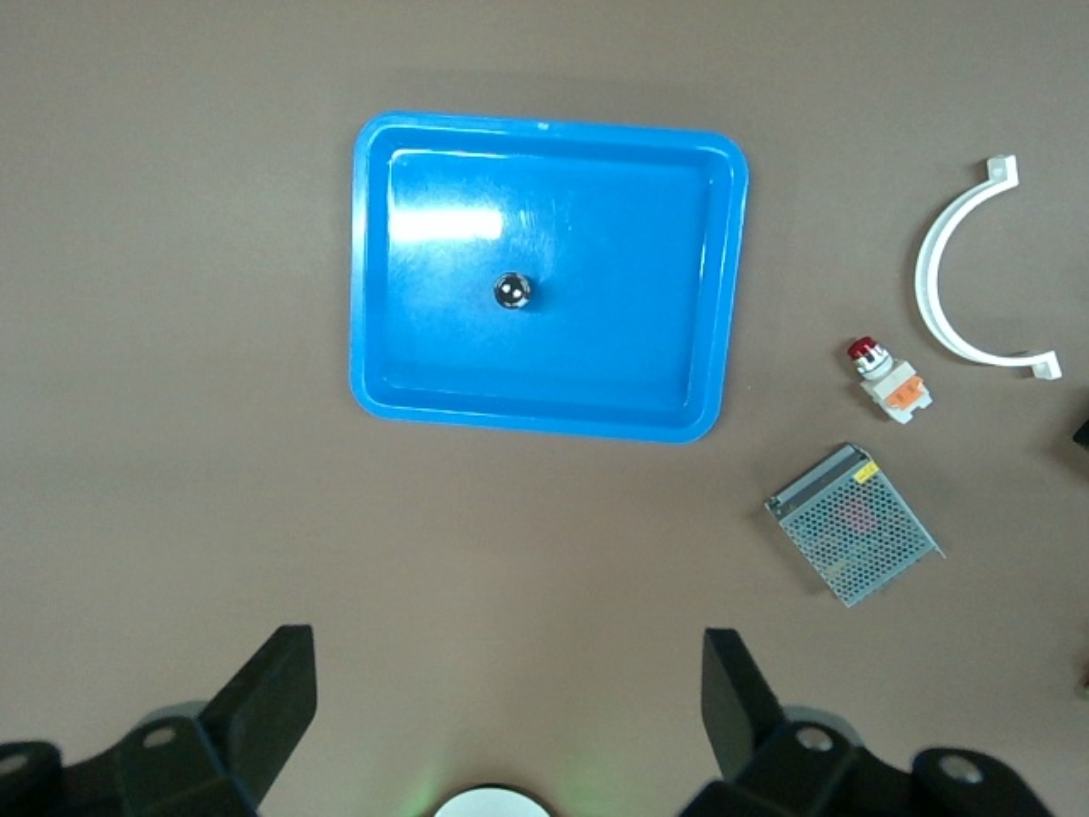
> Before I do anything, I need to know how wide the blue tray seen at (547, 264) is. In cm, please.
Approximately 32.9 cm
